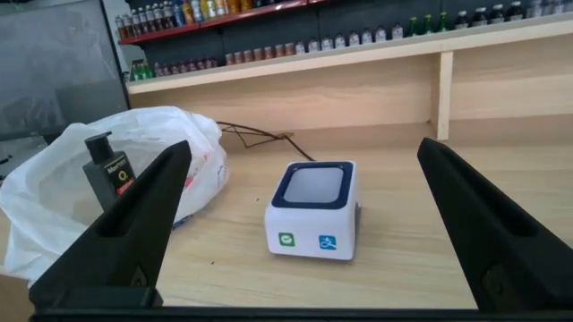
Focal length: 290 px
Query: In terms of distance from the camera, by what margin does pixel (167,45) exceed pixel (503,97)?
Options: 1553 mm | 2969 mm
Result: 1553 mm
Query: Determine whether pixel (537,73) or pixel (314,117) is closer to the camera.
Options: pixel (314,117) | pixel (537,73)
Result: pixel (537,73)
Query: Pixel (105,51) — depth?
Options: 676 mm | 364 mm
Result: 676 mm
